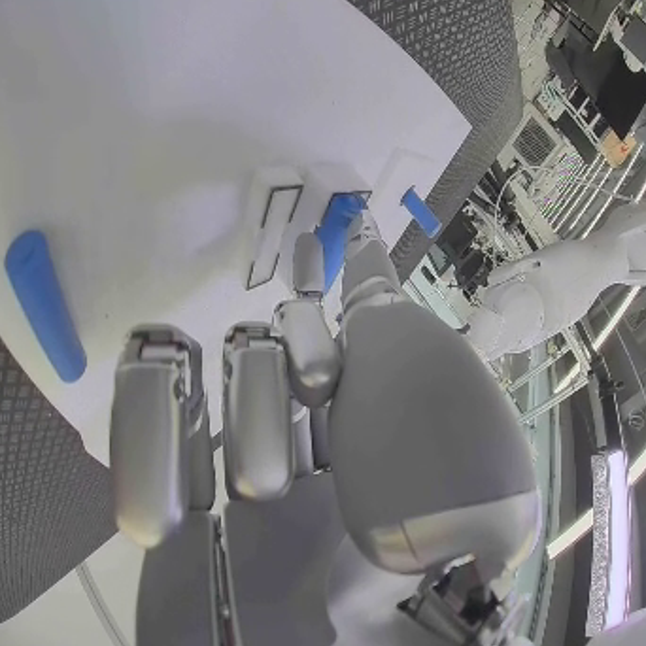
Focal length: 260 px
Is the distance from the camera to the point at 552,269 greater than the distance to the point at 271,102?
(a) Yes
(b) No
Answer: a
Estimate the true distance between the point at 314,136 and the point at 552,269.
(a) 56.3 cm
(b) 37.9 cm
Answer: b
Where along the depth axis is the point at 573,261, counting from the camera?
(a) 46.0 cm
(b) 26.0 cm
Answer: b
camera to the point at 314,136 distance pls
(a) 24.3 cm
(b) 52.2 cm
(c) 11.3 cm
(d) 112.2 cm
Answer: c
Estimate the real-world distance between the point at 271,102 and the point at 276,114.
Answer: 0.6 cm
